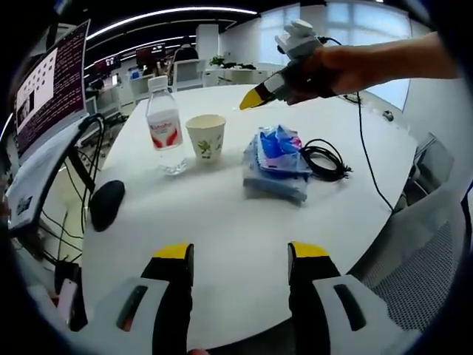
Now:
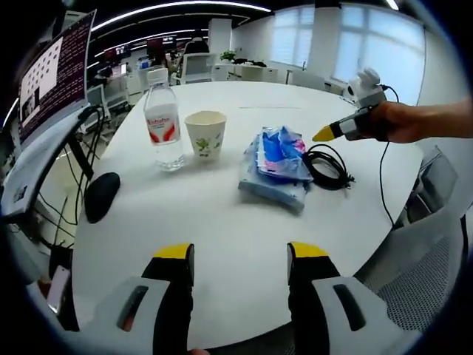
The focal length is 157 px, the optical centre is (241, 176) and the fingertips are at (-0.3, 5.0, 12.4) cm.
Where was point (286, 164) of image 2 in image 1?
[286, 159]
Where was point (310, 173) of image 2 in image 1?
[308, 166]
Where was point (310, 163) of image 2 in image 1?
[308, 157]
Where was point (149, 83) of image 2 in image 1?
[150, 90]
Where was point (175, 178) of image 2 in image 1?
[179, 181]
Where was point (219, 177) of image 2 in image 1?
[223, 176]
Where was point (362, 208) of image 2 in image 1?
[361, 197]
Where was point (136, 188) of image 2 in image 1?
[141, 193]
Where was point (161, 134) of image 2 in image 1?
[164, 139]
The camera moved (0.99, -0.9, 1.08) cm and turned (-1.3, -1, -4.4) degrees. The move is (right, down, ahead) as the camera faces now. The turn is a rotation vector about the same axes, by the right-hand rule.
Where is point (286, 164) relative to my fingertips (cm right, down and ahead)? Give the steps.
In image 1: (286, 159)
Lens distortion: small
Without the rotation = (286, 159) rotated by (1.3, 1, 4.4) degrees = (290, 159)
Parallax in y = 159 - 164 = -5 px, too small to triangulate
Estimated depth ≈ 23.5 cm
Right of the camera ≈ 6.9 cm
Down from the camera ≈ -1.9 cm
Offset = (right, down, depth) - fingertips = (6.9, -1.9, 23.5) - (-0.3, 5.0, 12.4) = (7.2, -6.9, 11.1) cm
Would closing now pinch that exact spot? no
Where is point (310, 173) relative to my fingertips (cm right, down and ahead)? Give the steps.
In image 1: (308, 166)
Lens distortion: small
Without the rotation = (308, 166) rotated by (1.3, 1, 4.4) degrees = (312, 168)
Parallax in y = 168 - 173 = -5 px, too small to triangulate
Estimated depth ≈ 25.2 cm
Right of the camera ≈ 11.9 cm
Down from the camera ≈ -0.5 cm
Offset = (right, down, depth) - fingertips = (11.9, -0.5, 25.2) - (-0.3, 5.0, 12.4) = (12.2, -5.5, 12.8) cm
Would closing now pinch that exact spot? no
